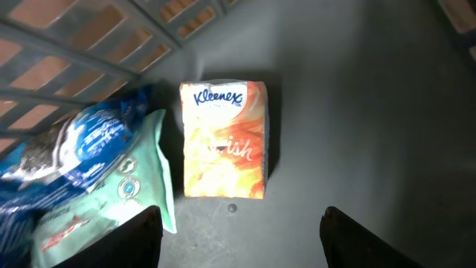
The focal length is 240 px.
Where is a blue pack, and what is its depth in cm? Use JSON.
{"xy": [53, 170], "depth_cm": 14.1}
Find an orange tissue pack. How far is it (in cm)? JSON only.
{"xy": [224, 103], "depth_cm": 14.9}
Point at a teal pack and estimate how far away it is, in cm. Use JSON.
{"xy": [134, 188], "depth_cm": 15.1}
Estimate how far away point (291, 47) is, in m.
0.17
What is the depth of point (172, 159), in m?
0.18
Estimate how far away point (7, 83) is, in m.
0.10
